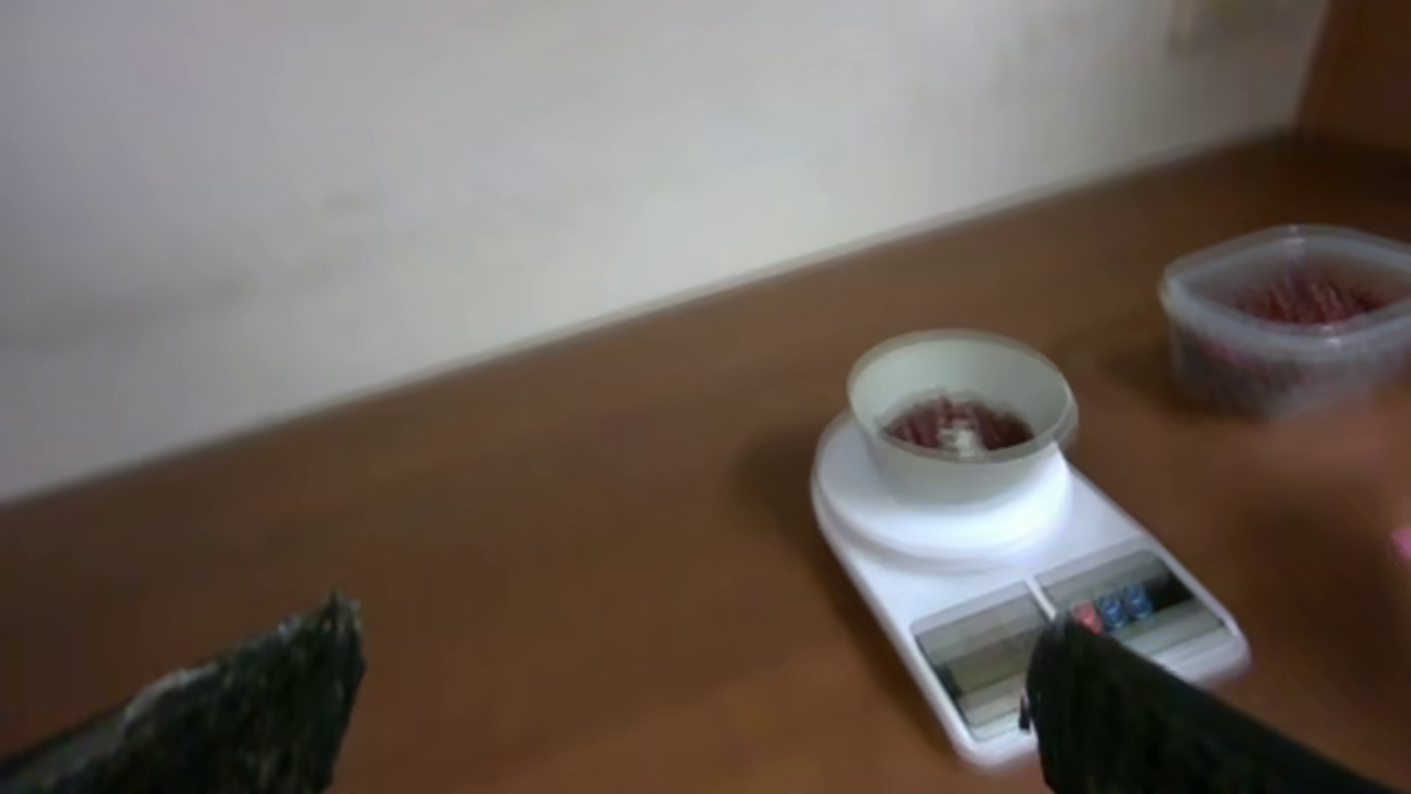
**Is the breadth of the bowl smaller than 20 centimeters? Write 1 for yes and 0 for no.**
1

